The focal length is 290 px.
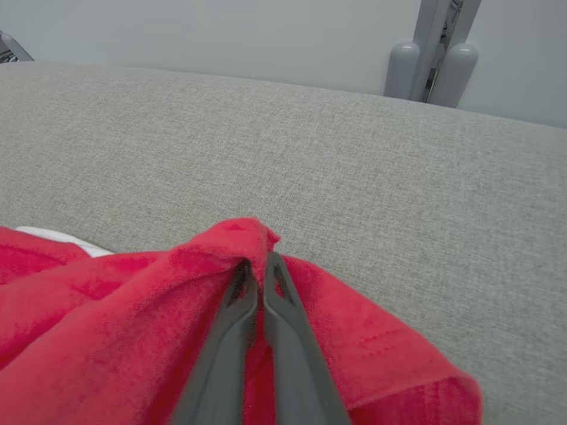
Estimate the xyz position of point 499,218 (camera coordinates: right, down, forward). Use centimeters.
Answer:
(11.1, 0.3, 15.7)

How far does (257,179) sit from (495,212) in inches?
5.15

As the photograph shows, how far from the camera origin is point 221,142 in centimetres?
20.9

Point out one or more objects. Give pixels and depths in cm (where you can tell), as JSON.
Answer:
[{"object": "grey post", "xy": [433, 59], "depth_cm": 43.9}, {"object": "cloth", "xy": [55, 306]}]

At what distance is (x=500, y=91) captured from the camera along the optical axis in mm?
441

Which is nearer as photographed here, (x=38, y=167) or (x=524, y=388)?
(x=524, y=388)

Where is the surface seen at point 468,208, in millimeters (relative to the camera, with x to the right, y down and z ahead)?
(97, -2, 162)

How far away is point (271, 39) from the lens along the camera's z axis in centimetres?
48.4

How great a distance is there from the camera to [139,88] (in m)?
0.27

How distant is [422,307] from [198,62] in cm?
59.6

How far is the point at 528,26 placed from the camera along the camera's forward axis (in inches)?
14.41

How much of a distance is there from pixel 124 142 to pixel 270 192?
0.13 m

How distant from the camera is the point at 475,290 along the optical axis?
137 mm

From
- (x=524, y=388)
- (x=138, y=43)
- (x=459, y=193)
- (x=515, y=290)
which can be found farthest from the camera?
(x=138, y=43)

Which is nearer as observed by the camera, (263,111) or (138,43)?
(263,111)

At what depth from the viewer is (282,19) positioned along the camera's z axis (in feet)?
1.48

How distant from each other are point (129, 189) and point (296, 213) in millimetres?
117

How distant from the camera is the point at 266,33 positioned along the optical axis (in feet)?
1.57
